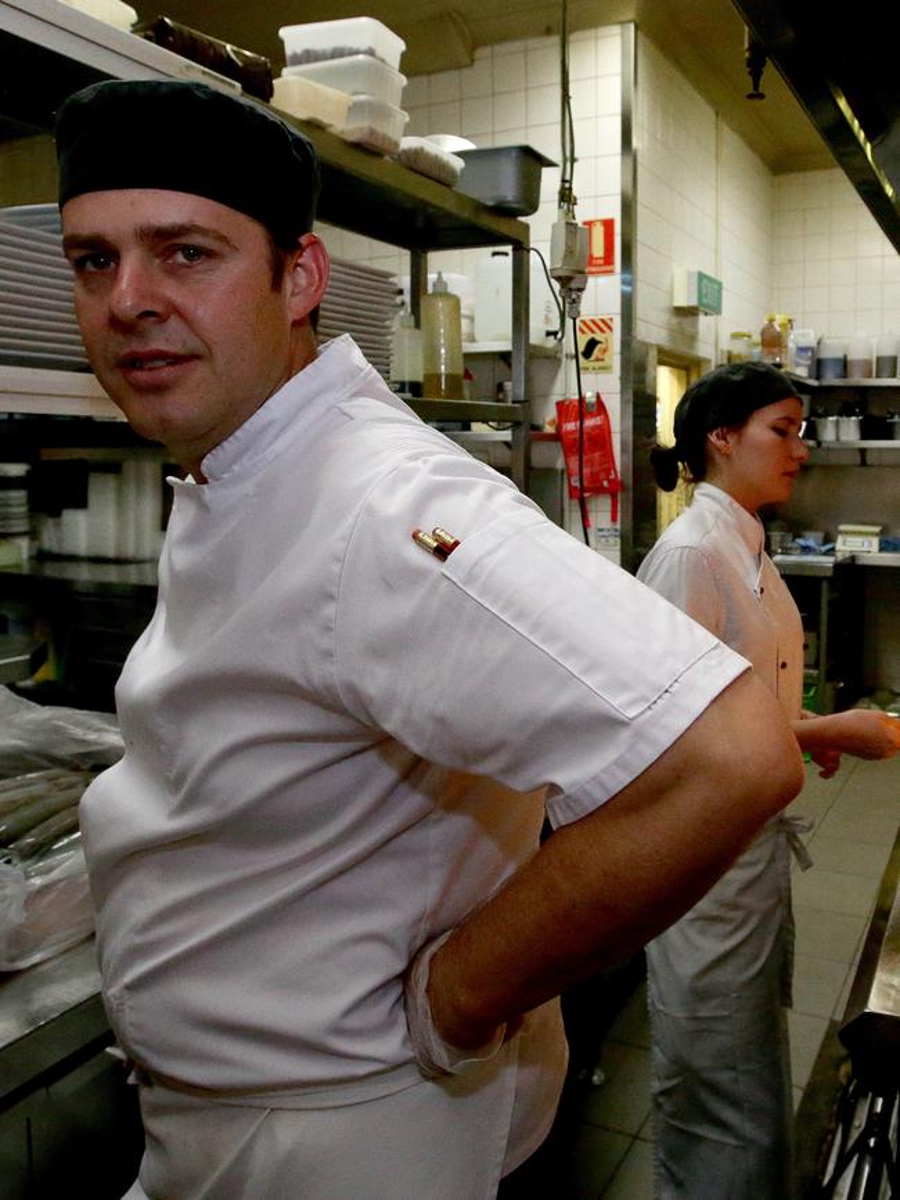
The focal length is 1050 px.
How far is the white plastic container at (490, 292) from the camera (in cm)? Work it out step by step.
Edges: (493, 252), (492, 344)
True size ≈ 37.2 cm
Size in the image = √((493 - 492)² + (344 - 252)²) = 92 px
Depth = focal length × true size / size in the image = 1050 × 37.2 / 92 = 424.6 cm
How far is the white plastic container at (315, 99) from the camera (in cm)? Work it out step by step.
Edges: (273, 90), (347, 114)
True size ≈ 15.9 cm
Size in the image = √((347 - 273)² + (114 - 90)²) = 78 px
Depth = focal length × true size / size in the image = 1050 × 15.9 / 78 = 214.0 cm
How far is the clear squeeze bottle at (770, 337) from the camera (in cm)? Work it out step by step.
Edges: (772, 314), (772, 364)
True size ≈ 30.4 cm
Size in the image = 364 - 314 = 50 px
Depth = focal length × true size / size in the image = 1050 × 30.4 / 50 = 638.4 cm
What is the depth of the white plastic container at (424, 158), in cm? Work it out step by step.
Edges: (398, 146), (460, 175)
True size ≈ 16.5 cm
Size in the image = √((460 - 398)² + (175 - 146)²) = 68 px
Depth = focal length × true size / size in the image = 1050 × 16.5 / 68 = 254.8 cm
